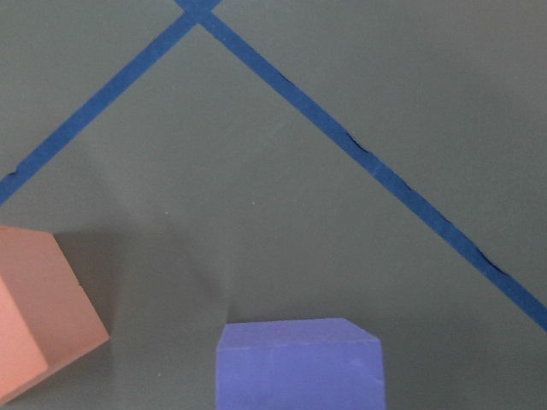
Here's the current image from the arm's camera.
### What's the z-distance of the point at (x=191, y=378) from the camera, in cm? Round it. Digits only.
20

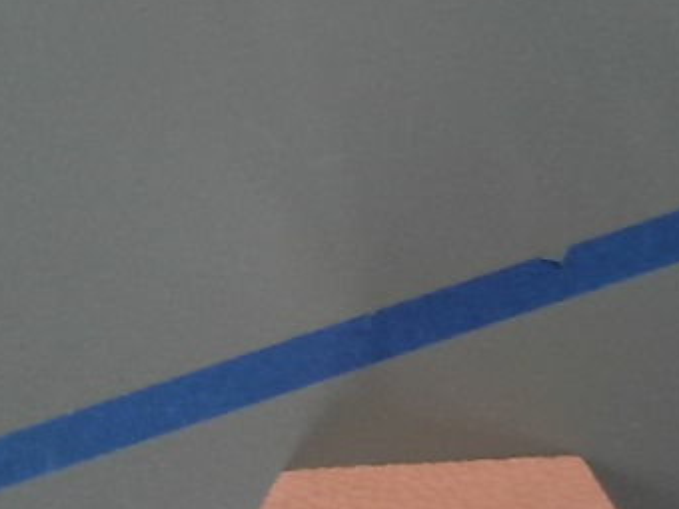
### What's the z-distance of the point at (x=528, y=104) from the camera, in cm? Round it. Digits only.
18

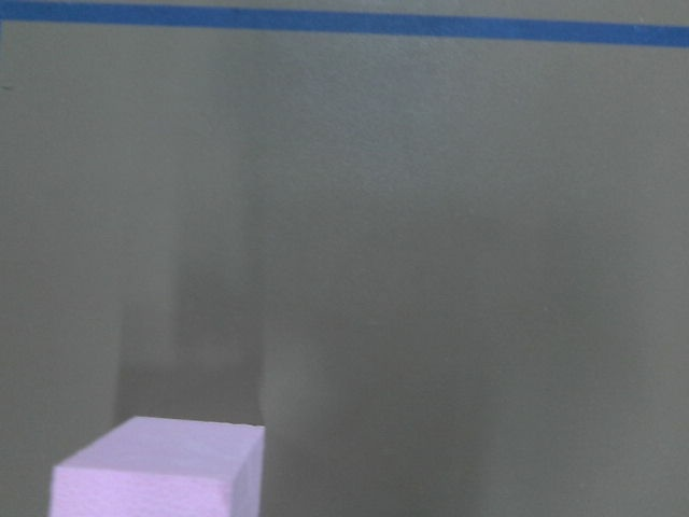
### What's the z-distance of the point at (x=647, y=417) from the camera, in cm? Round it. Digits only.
22

